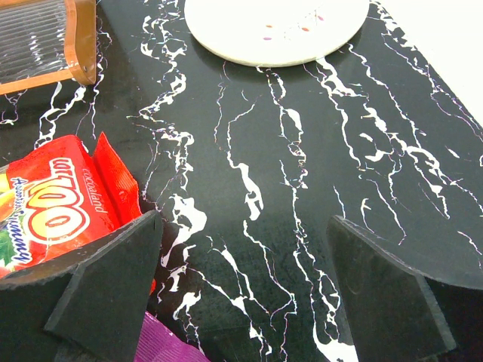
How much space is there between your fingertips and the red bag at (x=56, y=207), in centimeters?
10.5 cm.
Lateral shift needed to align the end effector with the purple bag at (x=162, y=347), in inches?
Left by 1.8 in.
